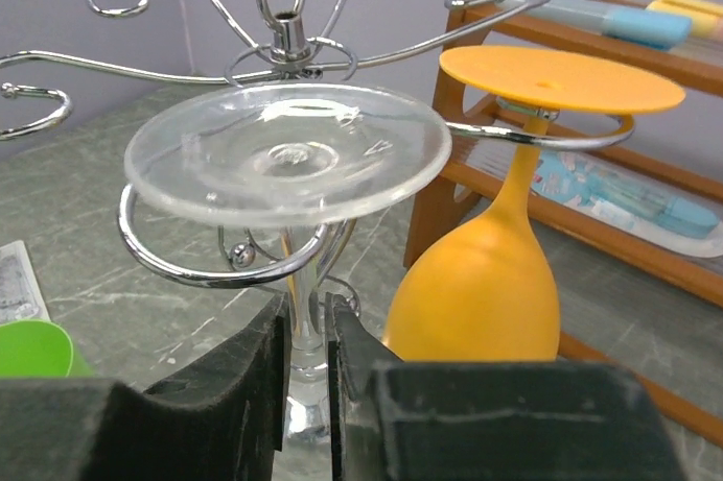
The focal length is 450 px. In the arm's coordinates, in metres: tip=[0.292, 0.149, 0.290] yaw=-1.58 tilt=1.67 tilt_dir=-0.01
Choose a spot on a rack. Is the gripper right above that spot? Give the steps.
Rack: at (710, 279)
Where the gripper would land: (309, 305)
Offset right in the picture ≈ 0.281 m
Offset up in the picture ≈ 0.125 m
Picture right, in the arm's axes = (cos(yaw), sin(yaw)) = (cos(-1.58), sin(-1.58)) = (-0.009, -1.000)
Picture up, in the arm's axes = (-sin(yaw), cos(yaw)) = (1.000, -0.009)
Move = offset right × picture right + offset up × picture up = 0.281 × (-0.009, -1.000) + 0.125 × (1.000, -0.009) = (0.122, -0.282) m
Goal = tip + move = (0.292, 0.149) + (0.122, -0.282) = (0.414, -0.133) m
Length of the move = √(0.122² + (-0.282)²) = 0.307 m
Lined up (within 0.02 m)? 0.307 ≥ 0.02, so no
